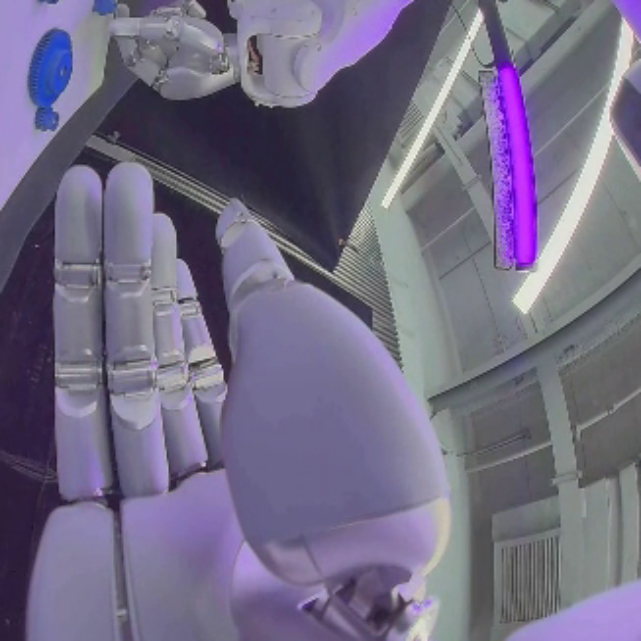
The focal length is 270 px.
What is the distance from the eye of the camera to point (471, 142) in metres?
2.650

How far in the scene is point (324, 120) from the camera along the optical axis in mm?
1109

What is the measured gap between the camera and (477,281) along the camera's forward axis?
253.6 cm

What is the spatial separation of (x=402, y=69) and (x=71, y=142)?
1.442 metres

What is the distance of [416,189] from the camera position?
2.991m

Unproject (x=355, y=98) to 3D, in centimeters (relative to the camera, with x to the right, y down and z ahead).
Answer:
(20.9, -83.9, 111.0)

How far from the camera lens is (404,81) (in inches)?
45.33

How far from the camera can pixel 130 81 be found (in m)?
0.344

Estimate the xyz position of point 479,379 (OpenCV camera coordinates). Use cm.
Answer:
(113.7, 32.9, 173.2)

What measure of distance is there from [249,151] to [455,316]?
2.357m

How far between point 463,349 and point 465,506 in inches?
45.46

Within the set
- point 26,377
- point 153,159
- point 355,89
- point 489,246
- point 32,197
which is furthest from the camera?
point 489,246

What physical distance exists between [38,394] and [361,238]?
1.862m

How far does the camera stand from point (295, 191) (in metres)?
1.233

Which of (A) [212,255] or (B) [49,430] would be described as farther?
(A) [212,255]

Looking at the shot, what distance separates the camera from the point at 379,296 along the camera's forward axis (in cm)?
171.6

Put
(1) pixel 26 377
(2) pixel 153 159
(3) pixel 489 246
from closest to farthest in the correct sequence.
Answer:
(1) pixel 26 377, (2) pixel 153 159, (3) pixel 489 246

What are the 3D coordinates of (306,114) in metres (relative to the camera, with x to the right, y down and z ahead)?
(-0.031, -0.741, 1.058)

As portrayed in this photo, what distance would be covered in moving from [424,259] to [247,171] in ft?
7.438

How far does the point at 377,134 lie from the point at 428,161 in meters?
2.163

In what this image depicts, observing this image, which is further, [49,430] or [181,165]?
[181,165]

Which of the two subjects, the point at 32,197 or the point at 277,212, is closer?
the point at 32,197

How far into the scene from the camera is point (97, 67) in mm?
198
